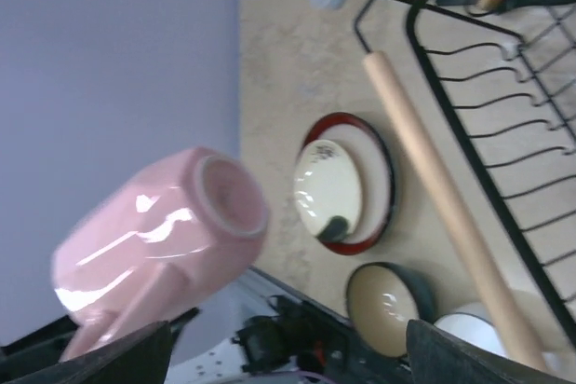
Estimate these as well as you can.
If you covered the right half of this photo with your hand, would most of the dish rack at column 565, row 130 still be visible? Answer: No
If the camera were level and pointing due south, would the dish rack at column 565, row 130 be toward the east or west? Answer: West
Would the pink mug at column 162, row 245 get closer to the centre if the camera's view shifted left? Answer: Yes
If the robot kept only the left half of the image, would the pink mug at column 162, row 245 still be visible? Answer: Yes
